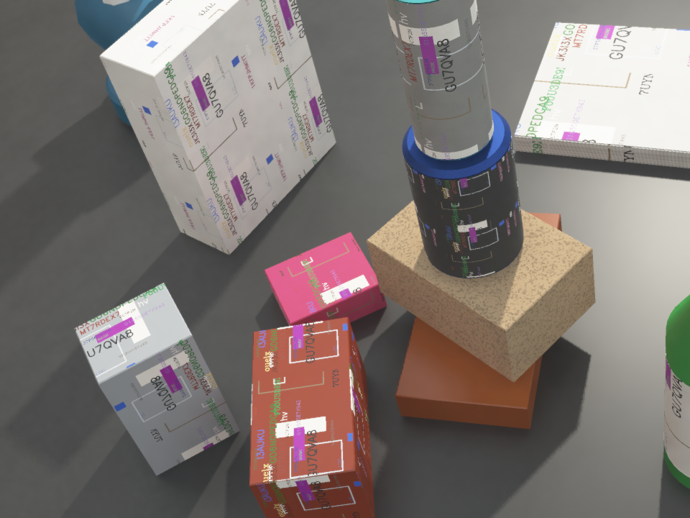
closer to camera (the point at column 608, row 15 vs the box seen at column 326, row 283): the box seen at column 326, row 283
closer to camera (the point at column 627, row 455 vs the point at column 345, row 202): the point at column 627, row 455
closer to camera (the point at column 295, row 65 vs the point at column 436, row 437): the point at column 436, row 437
